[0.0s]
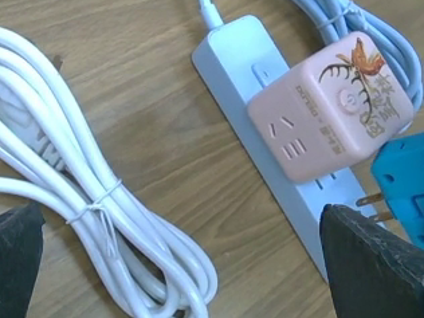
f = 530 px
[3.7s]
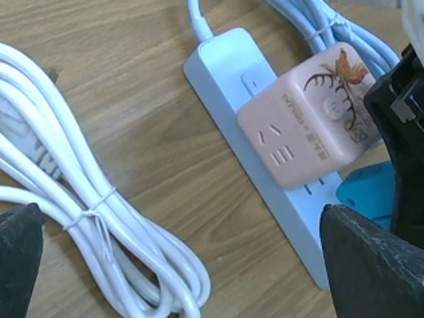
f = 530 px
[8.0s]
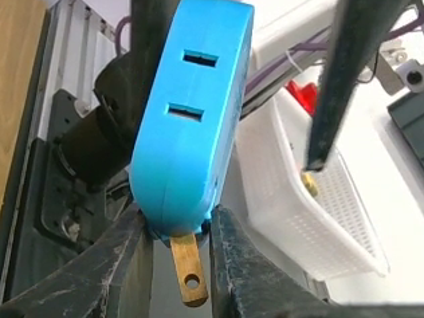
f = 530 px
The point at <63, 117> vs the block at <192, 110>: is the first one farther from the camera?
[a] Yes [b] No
a
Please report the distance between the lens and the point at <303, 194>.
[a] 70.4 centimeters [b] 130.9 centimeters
a
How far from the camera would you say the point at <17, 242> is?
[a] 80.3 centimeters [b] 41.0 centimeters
b
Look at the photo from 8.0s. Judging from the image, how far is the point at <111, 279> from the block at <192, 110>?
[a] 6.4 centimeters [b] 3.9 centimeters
b
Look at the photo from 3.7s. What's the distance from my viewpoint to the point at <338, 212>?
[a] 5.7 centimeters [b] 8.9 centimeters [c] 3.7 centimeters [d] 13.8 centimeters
d
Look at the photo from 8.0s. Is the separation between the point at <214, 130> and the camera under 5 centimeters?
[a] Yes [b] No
b
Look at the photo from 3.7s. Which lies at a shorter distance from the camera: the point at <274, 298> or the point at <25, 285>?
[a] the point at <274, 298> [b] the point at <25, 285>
b
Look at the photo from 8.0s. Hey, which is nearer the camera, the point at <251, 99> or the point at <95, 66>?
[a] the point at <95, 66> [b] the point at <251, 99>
a
